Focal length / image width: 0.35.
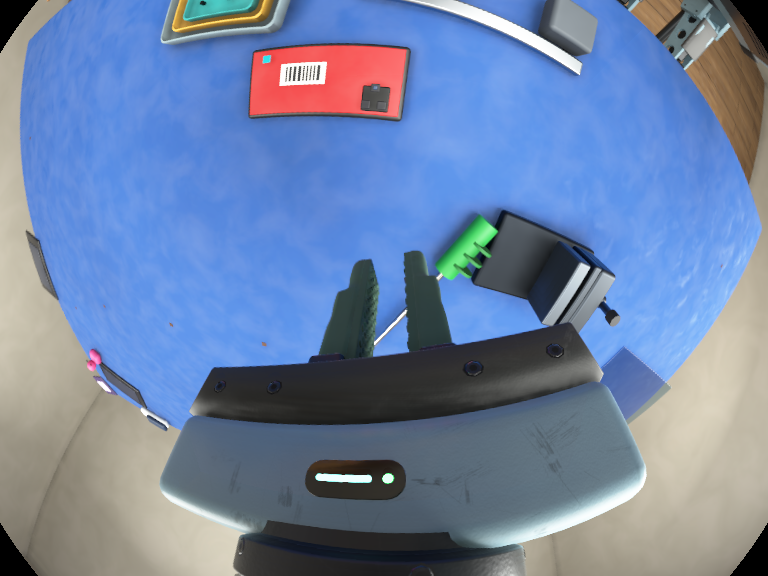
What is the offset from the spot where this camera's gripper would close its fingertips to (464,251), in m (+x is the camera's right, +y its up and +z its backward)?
(0.075, 0.026, -0.104)

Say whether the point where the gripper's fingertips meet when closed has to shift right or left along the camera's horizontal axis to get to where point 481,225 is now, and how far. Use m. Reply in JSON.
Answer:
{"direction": "right", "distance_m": 0.089}

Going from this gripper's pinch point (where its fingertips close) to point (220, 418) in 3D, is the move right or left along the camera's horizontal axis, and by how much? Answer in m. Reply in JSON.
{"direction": "left", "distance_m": 0.049}

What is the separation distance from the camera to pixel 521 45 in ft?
0.515

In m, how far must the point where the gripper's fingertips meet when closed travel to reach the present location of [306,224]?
0.161

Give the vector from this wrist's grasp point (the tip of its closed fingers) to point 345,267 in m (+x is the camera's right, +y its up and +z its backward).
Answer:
(-0.047, 0.013, -0.150)

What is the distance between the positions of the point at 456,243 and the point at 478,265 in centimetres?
3.1

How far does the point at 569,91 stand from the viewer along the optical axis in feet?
0.571

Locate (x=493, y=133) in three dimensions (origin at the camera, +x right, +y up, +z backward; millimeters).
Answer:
(103, 145, -212)

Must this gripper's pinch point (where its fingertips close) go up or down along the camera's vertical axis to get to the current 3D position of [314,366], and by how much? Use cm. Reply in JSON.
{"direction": "down", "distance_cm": 3.1}

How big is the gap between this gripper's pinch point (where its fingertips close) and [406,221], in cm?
13.1

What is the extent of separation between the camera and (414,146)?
22.6 centimetres

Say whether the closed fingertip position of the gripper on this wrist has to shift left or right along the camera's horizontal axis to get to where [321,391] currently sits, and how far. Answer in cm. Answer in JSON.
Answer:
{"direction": "left", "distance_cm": 1.9}

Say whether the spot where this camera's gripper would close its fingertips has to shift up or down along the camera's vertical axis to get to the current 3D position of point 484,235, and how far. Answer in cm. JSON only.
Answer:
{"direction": "up", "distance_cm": 4.0}

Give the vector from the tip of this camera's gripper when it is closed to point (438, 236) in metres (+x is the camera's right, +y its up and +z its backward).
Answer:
(0.053, 0.044, -0.123)

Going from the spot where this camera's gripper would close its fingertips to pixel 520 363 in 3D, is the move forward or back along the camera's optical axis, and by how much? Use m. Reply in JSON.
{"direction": "back", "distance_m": 0.098}

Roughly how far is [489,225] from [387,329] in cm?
17.1

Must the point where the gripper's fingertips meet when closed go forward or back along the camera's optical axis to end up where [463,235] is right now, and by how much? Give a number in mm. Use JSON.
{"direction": "forward", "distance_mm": 104}

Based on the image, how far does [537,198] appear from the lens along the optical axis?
0.243m

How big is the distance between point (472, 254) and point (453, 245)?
0.021 metres
